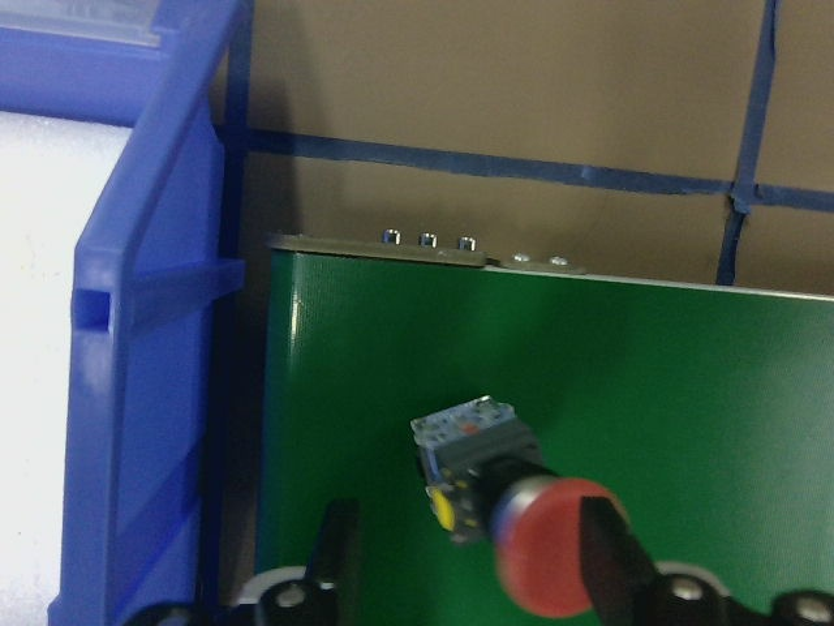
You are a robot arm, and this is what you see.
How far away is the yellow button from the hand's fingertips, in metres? 0.040 m
